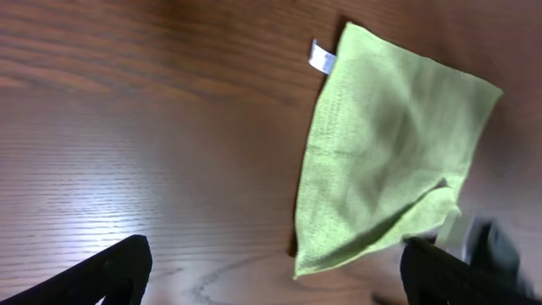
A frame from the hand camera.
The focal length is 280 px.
<question>With 20 cm more along my pointing direction, would I still be short of the cloth at pixel (403, 109)? True or false?</question>
<answer>true</answer>
<question>By how much, and which way, is the cloth at pixel (403, 109) off to the side of the gripper? Give it in cm.</question>
<answer>The left-right offset of the cloth at pixel (403, 109) with respect to the end effector is 17.9 cm to the right.</answer>
